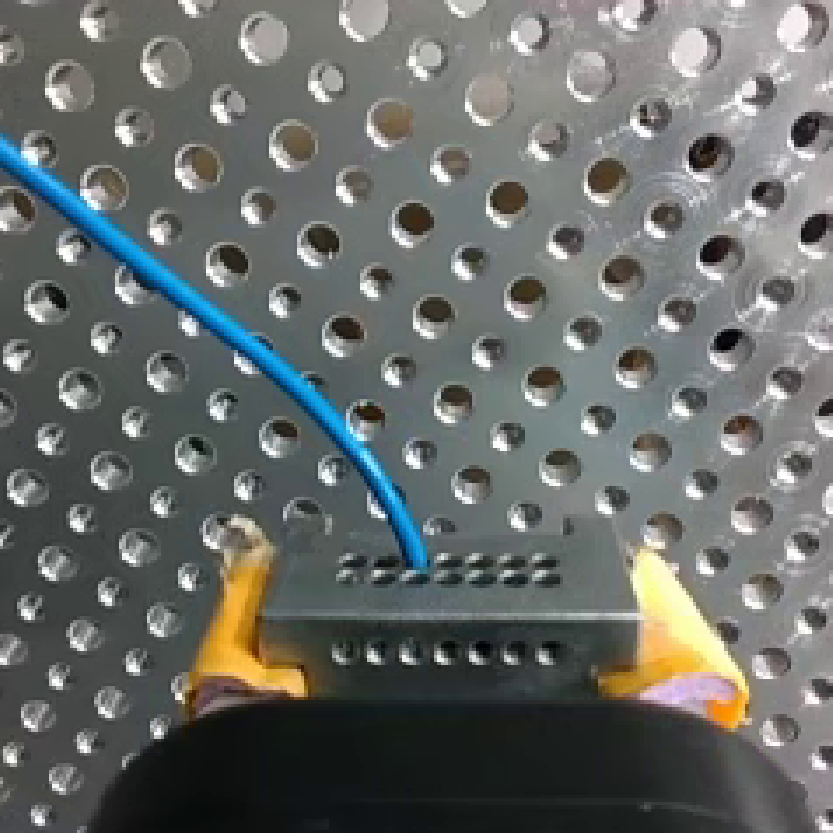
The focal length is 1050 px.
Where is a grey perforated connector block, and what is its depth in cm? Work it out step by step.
Pixel: (495, 624)
Edges: (263, 615), (634, 608)
Size in pixels = √((634 − 263)² + (615 − 608)²) = 371 px
True size ≈ 4.2 cm
Depth = focal length × true size / size in pixels = 1050 × 4.2 / 371 = 11.9 cm
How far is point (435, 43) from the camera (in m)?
0.204
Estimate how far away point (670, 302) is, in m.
0.224
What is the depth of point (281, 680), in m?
0.121
